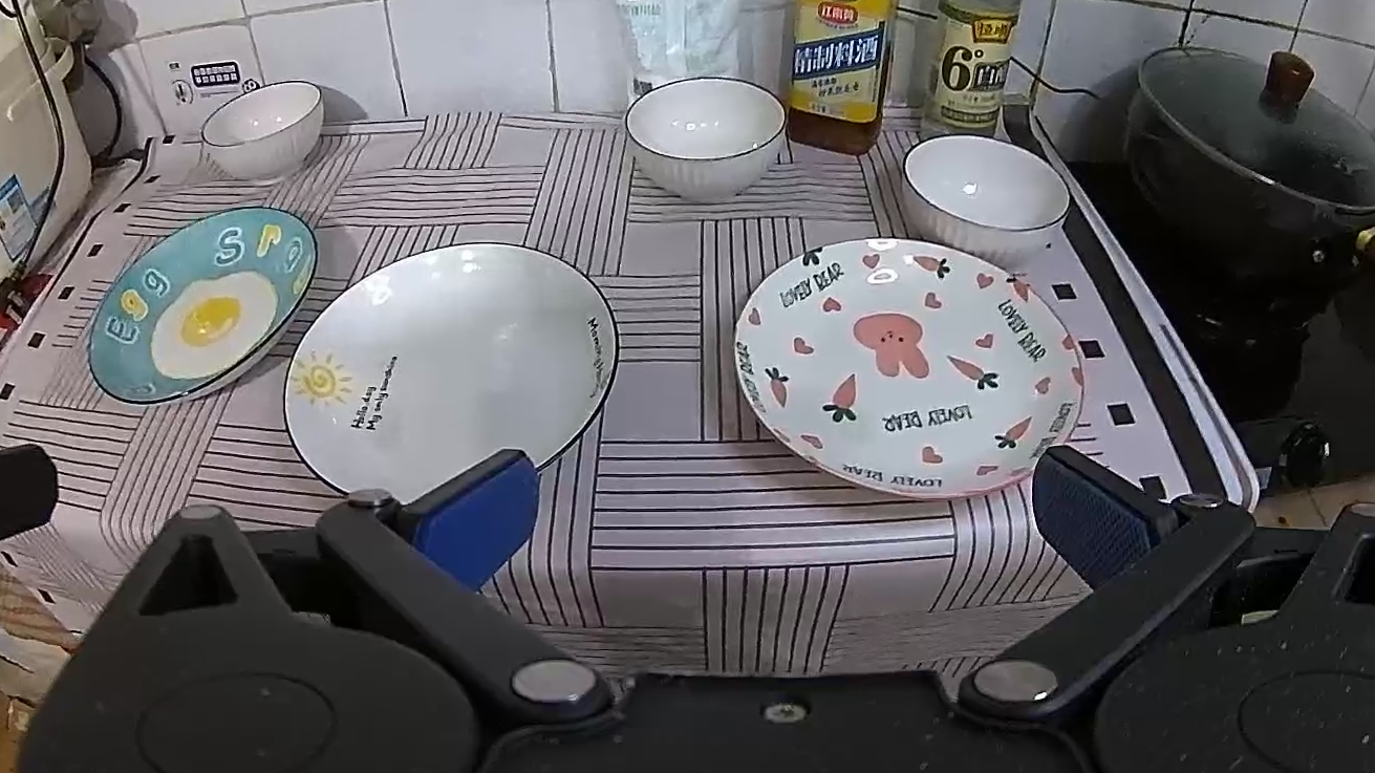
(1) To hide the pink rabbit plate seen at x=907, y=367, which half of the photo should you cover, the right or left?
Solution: right
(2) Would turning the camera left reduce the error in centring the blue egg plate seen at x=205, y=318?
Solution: yes
